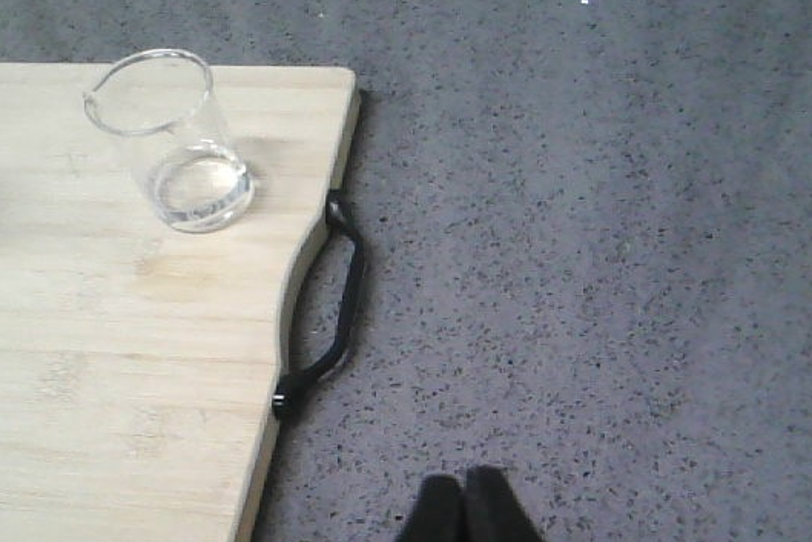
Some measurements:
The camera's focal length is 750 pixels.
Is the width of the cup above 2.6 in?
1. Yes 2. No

2. No

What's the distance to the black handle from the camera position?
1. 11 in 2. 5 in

1. 11 in

